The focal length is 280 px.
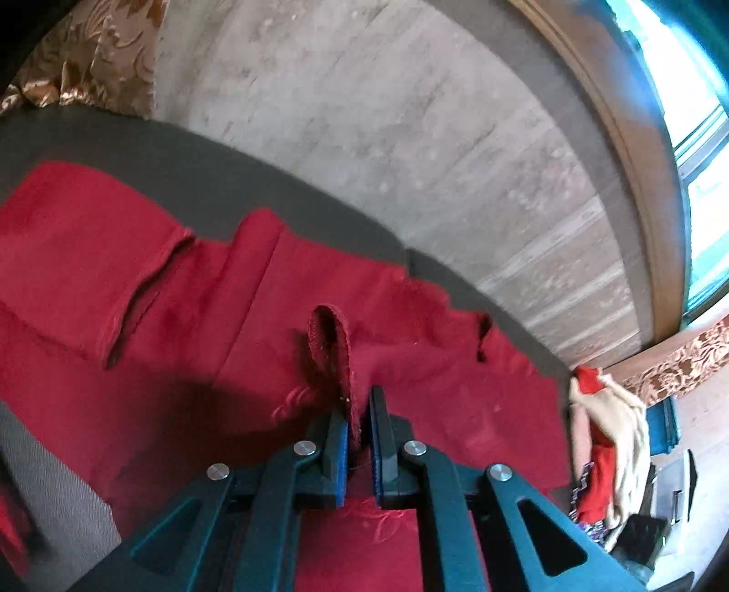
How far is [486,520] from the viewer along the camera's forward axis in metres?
0.053

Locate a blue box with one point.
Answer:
(665, 428)

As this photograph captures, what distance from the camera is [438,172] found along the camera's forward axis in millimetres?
296

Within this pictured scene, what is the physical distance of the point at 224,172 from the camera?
21.8cm

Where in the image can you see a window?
(702, 150)

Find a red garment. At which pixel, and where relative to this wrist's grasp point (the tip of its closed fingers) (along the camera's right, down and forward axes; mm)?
[151, 328], offset (-114, -26, -6)

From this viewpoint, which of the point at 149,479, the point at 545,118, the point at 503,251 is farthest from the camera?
the point at 503,251

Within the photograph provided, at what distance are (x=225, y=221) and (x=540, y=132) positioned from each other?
34.5 cm

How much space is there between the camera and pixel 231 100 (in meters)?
0.229

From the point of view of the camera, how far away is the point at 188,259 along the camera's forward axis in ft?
0.507

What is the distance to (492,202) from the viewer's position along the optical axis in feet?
1.036

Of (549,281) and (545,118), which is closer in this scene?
(545,118)

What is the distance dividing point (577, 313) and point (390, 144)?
51.2 centimetres

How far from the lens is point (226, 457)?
0.385ft

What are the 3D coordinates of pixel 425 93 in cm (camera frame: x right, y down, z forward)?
(7.1, -22.8, 21.8)

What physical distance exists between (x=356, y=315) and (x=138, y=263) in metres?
0.155

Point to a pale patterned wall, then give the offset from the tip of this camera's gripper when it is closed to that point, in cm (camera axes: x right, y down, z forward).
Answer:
(410, 114), offset (5.7, -24.7, 11.1)

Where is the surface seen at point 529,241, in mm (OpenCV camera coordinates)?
(258, -107, 353)

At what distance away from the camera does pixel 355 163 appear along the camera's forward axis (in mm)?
299

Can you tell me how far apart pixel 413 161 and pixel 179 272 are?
27.2 centimetres

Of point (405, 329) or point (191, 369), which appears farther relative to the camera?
point (405, 329)
